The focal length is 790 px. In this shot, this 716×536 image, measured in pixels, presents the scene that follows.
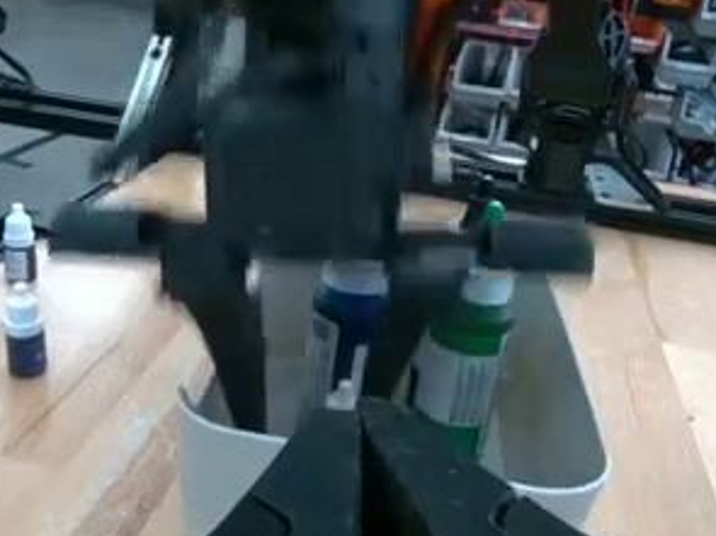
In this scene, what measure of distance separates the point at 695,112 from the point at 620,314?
1.770 m

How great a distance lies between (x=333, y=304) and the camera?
1.054 feet

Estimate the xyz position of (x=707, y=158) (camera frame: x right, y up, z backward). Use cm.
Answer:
(90.8, 28.4, -216.5)

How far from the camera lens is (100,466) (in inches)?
12.87

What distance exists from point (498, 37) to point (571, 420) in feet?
6.711

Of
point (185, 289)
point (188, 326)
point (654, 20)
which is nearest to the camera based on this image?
point (185, 289)

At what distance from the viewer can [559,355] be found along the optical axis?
0.330 metres

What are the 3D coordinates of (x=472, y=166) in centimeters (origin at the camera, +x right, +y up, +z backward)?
(10.4, 9.4, -75.0)

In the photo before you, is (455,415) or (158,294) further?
(158,294)

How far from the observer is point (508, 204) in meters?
0.707

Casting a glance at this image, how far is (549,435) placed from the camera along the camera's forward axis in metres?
0.308

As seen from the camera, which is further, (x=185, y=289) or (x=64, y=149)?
(x=64, y=149)

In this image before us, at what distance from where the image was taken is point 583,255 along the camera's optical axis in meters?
0.253

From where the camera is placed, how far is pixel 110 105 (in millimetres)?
777

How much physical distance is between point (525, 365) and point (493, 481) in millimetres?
292

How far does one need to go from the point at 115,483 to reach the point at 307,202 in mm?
172

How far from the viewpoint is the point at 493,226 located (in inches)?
10.08

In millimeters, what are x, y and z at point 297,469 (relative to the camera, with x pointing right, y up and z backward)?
(-6, -21, -81)

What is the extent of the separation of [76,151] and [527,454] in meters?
3.098

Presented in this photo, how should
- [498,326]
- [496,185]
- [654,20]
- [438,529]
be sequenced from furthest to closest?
[654,20]
[496,185]
[498,326]
[438,529]

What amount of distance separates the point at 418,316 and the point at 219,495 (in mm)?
87

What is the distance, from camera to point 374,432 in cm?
9.3

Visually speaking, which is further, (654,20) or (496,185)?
(654,20)
